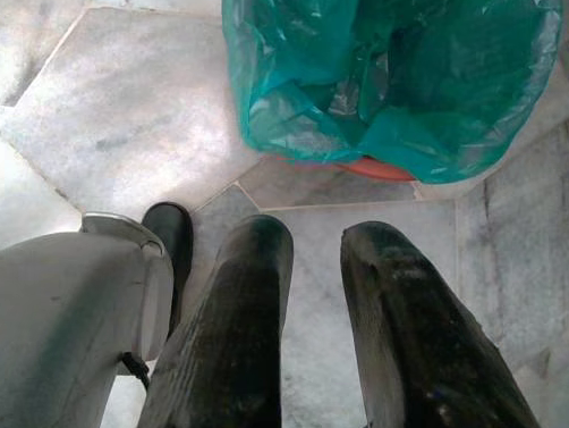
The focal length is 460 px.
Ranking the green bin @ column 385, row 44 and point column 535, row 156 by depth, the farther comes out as point column 535, row 156.
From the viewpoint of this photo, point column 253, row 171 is 61.8 centimeters away.
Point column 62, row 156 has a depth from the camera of 58.9 centimeters.
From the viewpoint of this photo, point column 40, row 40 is 57.0 centimeters away.
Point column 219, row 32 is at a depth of 59.6 centimeters.
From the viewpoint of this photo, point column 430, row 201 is 63.6 centimeters away.
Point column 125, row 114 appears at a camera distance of 59.3 centimeters.
